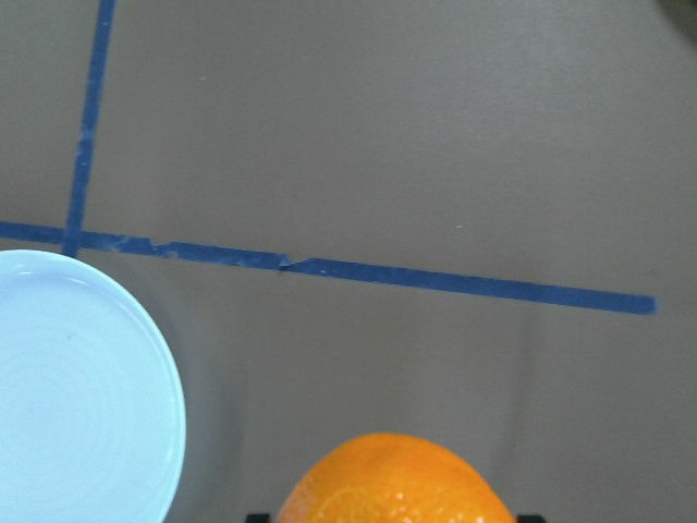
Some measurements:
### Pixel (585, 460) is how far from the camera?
It's about 26.2cm away.

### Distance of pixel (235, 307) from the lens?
Depth: 28.2cm.

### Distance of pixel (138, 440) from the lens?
I'd say 27.6cm.

